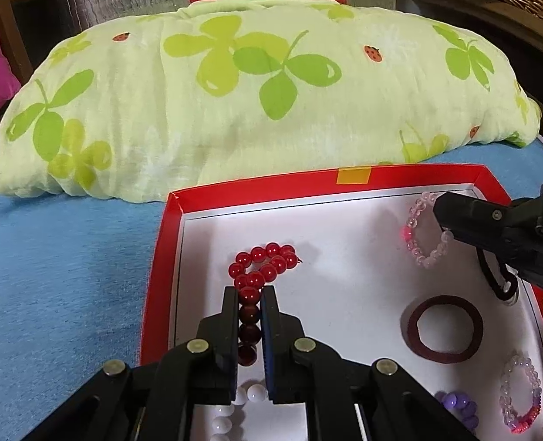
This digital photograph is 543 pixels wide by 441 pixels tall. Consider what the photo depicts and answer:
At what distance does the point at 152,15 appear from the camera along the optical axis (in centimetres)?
24.3

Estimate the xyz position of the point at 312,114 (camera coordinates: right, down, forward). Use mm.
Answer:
(35, -86, 205)

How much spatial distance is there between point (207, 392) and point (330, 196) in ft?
0.499

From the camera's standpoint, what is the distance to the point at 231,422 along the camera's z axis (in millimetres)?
104

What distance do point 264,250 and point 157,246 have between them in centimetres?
6.1

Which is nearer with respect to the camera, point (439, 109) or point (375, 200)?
point (375, 200)

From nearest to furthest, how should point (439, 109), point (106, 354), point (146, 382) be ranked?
1. point (146, 382)
2. point (106, 354)
3. point (439, 109)

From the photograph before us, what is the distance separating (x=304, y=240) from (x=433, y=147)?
0.567 ft

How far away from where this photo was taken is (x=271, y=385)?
2.71 inches

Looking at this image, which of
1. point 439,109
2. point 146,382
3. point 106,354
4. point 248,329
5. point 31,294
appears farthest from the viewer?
point 439,109

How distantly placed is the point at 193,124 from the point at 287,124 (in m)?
0.074

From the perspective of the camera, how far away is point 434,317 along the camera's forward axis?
13.1 cm

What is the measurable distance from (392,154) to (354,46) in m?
0.106

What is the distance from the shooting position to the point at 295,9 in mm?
216

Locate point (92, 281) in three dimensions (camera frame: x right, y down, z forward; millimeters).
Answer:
(-134, 46, 165)

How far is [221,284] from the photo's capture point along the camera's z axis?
154mm

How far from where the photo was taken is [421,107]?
206mm

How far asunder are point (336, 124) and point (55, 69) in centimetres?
29.5

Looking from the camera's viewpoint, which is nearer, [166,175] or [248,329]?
[248,329]

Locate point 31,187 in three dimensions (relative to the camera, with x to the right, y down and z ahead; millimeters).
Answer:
(-227, -33, 177)

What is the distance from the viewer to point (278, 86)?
0.197 metres

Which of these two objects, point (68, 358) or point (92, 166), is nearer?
point (68, 358)

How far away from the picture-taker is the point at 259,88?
196mm
